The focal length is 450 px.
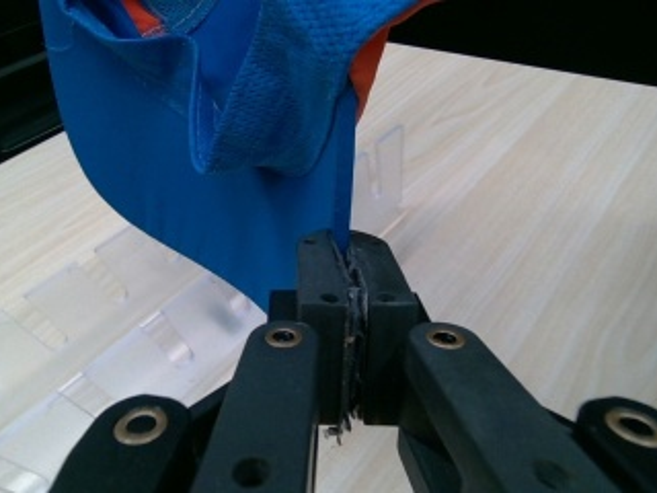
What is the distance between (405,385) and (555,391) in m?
0.171

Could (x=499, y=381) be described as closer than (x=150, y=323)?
Yes

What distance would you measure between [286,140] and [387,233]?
0.643 ft

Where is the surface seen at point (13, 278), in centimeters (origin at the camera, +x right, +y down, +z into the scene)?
(-23.3, 2.4, 31.4)

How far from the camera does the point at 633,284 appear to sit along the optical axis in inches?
10.16

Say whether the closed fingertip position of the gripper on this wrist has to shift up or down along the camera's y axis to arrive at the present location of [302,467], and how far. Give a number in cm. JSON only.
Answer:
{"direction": "down", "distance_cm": 1.6}

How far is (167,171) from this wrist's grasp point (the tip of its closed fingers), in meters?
0.102

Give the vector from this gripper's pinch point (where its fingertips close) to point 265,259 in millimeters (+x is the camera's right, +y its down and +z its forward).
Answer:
(-27, -2, 59)

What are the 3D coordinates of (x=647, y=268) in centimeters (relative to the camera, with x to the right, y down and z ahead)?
(18.3, 1.2, 26.5)

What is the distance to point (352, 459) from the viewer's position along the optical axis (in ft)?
0.668

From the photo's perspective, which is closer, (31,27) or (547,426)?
(547,426)

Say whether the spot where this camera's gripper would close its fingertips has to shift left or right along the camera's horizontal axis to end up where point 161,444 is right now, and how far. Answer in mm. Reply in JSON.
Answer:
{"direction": "left", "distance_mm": 23}

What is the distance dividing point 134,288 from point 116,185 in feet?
0.272

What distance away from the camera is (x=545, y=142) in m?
0.364

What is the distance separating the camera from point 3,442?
15.5cm

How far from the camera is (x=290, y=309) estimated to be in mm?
91

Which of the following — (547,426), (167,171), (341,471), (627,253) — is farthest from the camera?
(627,253)

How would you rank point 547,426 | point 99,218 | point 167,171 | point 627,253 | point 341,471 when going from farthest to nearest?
point 99,218 > point 627,253 > point 341,471 > point 167,171 > point 547,426

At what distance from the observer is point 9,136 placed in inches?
38.65

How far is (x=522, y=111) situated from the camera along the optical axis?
40.0cm

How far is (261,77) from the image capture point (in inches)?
3.89

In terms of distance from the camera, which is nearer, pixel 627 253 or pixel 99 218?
pixel 627 253

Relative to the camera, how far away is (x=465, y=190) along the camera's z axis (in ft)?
1.090

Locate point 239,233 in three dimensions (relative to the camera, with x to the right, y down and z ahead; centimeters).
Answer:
(-3.6, -0.5, 17.7)

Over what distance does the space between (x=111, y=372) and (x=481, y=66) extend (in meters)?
0.452

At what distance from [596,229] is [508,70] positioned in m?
0.238

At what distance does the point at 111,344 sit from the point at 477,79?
0.408 metres
